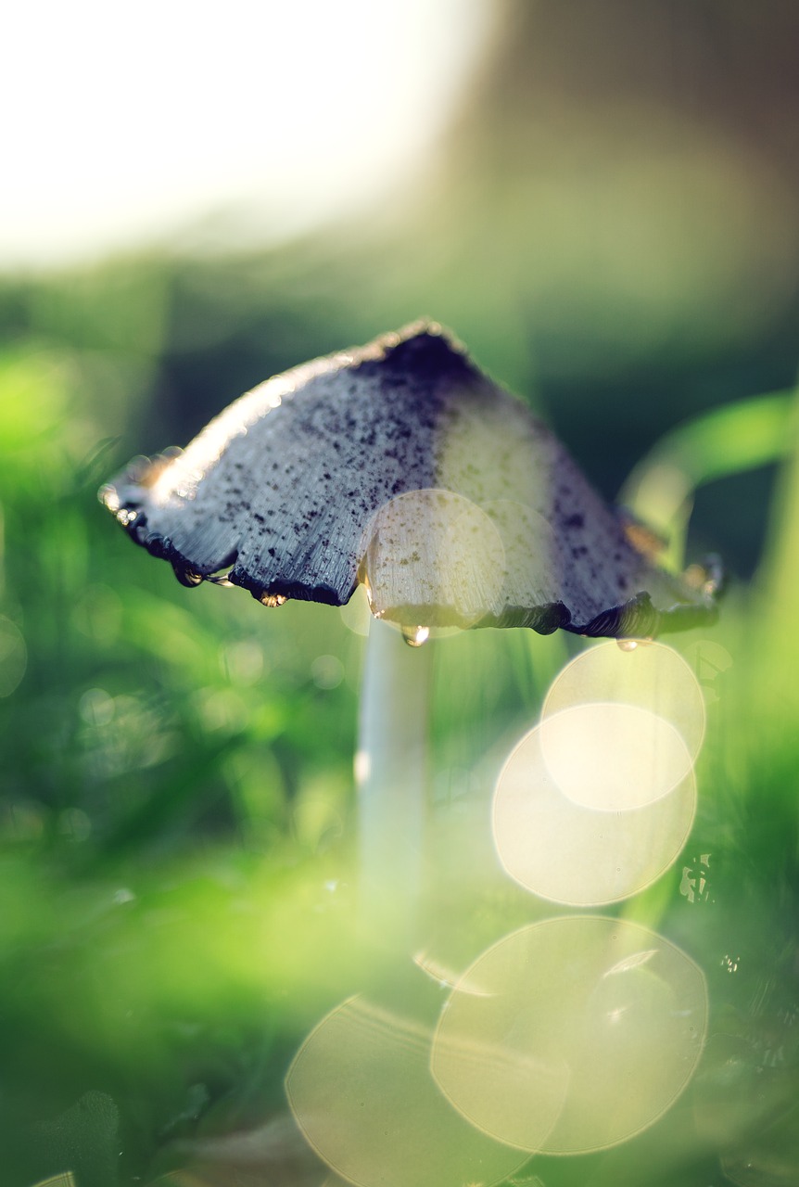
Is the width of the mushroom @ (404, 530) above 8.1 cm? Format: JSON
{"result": false}
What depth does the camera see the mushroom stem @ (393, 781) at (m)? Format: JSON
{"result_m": 0.098}
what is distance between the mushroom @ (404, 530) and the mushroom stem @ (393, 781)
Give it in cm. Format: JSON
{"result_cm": 2.7}
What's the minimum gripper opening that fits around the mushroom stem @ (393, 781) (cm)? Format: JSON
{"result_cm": 0.6}
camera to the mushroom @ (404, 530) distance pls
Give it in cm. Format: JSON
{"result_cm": 8.2}
